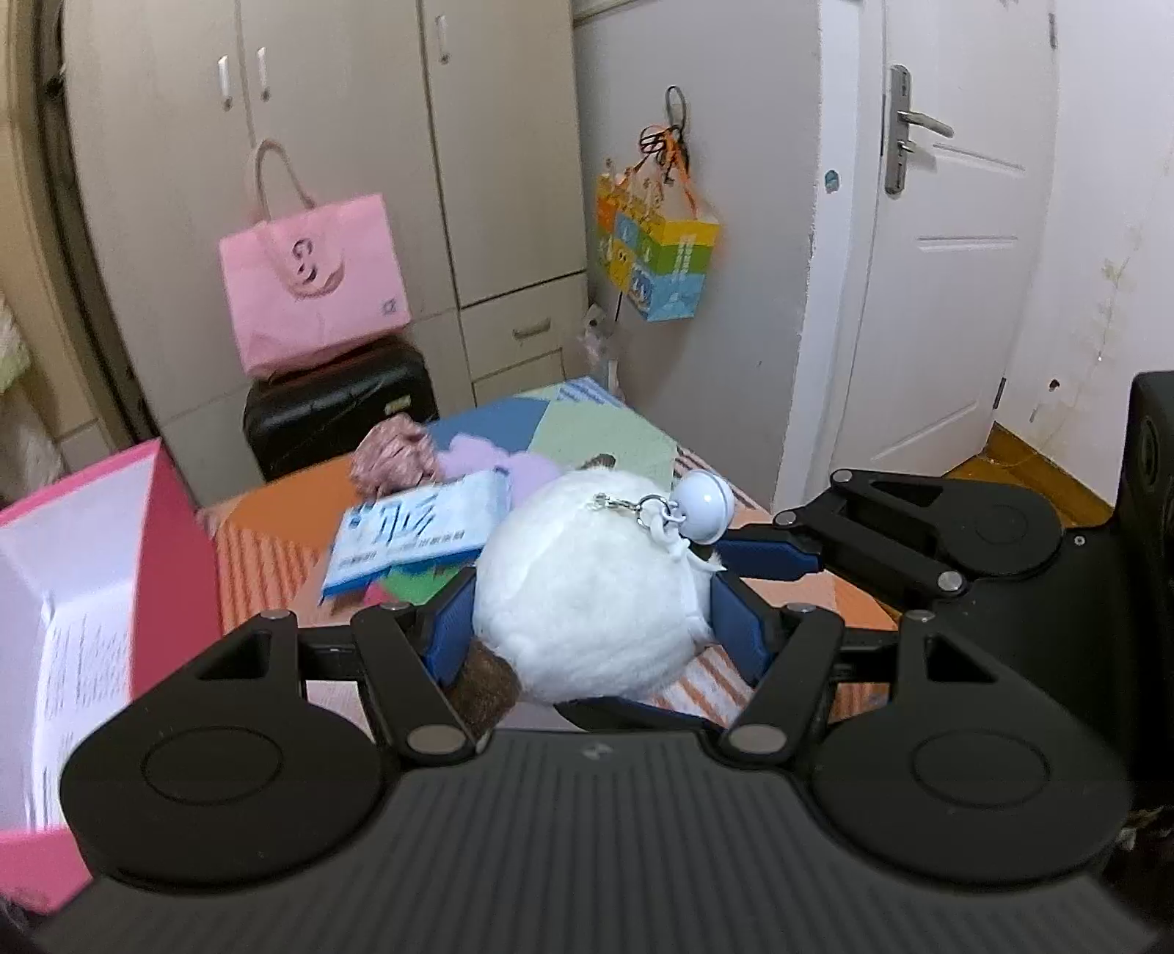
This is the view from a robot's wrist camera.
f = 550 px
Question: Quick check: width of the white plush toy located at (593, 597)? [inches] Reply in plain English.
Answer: The real width of the white plush toy located at (593, 597) is roughly 2.5in.

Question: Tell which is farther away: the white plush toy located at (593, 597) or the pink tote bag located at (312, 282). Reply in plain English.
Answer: Of the white plush toy located at (593, 597) and the pink tote bag located at (312, 282), the camera is farther from the pink tote bag.

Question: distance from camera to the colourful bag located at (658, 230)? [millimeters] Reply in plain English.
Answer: The colourful bag located at (658, 230) appears at a camera distance of 844mm.

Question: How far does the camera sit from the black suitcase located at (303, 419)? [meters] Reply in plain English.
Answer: In this image, the depth of the black suitcase located at (303, 419) is roughly 0.827m.

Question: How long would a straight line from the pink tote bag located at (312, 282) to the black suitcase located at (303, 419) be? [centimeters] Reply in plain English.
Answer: The vector from the pink tote bag located at (312, 282) to the black suitcase located at (303, 419) has a length of 23.6cm.

